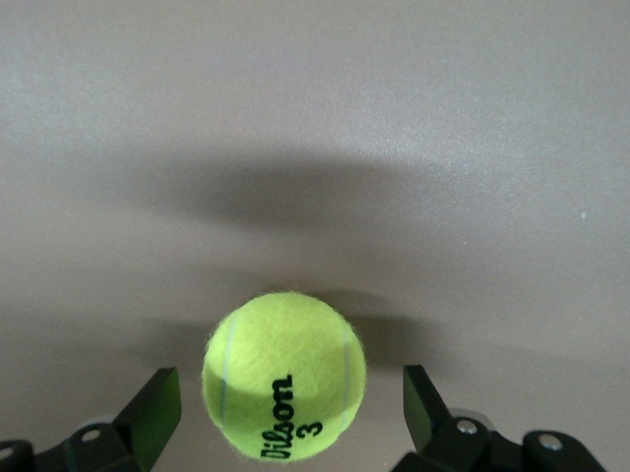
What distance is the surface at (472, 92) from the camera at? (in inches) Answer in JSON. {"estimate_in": 6.4}
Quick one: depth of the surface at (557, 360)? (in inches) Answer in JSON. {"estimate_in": 7.0}
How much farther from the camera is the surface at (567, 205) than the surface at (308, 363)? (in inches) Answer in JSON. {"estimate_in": 1.2}
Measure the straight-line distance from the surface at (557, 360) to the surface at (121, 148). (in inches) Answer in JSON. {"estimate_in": 9.2}
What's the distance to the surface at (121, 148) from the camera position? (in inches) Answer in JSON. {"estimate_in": 7.4}
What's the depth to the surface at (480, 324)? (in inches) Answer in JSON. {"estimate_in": 7.1}
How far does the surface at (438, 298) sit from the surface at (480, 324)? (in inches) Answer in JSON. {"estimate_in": 0.9}
